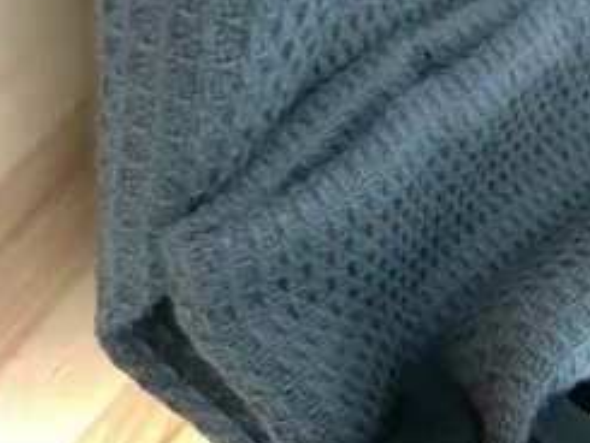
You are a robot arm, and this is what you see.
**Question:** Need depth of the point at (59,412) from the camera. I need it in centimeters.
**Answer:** About 12 cm from the camera.

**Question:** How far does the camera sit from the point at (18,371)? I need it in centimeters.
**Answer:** Somewhere near 11 cm.

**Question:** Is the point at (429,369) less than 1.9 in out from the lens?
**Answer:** Nope

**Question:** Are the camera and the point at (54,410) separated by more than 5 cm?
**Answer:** Yep

